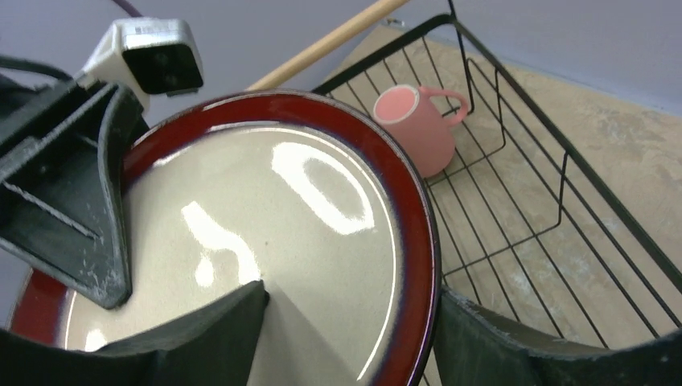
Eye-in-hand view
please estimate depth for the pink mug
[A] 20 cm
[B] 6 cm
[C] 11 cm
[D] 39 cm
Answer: D
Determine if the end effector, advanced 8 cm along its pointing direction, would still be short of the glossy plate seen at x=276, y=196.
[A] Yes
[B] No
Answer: B
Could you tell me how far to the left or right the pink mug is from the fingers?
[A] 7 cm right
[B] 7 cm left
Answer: A
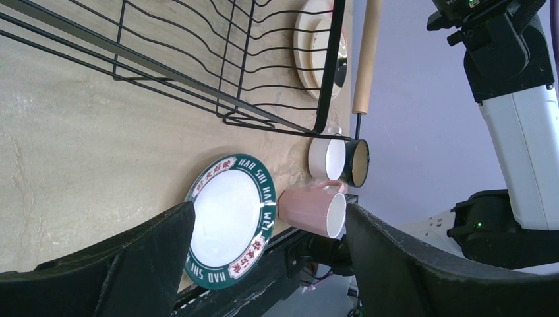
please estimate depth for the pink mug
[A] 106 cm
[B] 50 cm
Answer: B
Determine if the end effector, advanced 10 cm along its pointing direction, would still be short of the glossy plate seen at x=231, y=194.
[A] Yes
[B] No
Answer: A
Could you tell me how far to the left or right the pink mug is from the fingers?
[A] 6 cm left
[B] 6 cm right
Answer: B
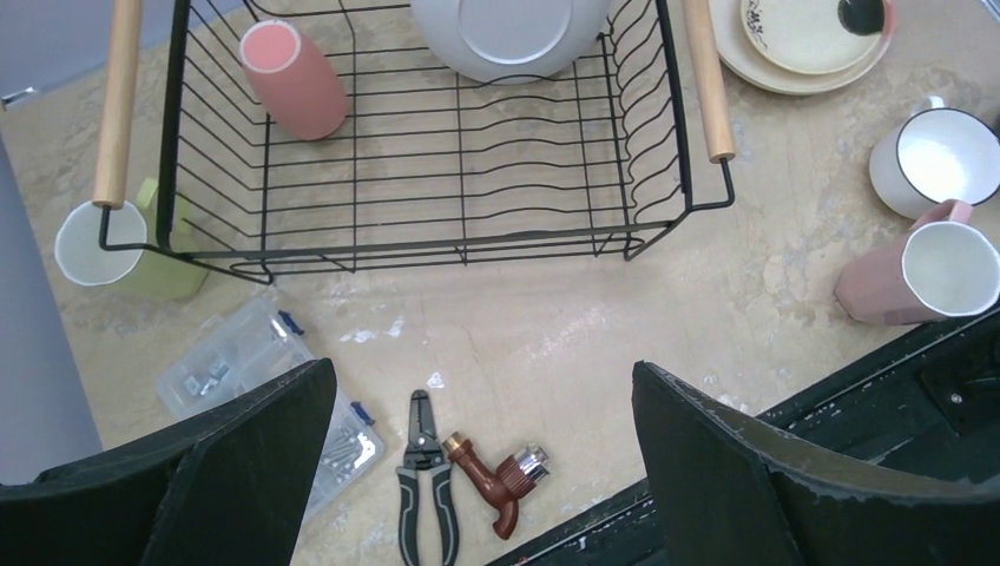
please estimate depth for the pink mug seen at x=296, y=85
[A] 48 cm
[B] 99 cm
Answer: A
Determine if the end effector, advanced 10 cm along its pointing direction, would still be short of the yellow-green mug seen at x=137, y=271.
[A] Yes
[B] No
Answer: A
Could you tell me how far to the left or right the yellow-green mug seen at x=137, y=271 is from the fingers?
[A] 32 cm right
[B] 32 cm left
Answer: B
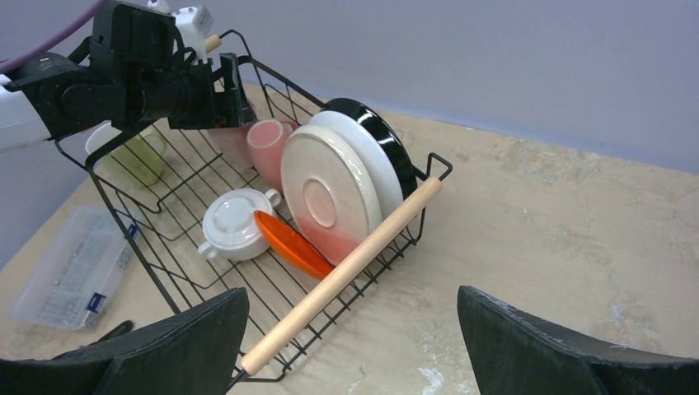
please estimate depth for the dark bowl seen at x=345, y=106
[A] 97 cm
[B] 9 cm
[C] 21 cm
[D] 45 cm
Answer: D
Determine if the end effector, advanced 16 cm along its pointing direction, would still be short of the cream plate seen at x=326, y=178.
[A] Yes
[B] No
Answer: A
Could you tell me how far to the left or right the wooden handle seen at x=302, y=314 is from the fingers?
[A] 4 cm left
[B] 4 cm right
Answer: A
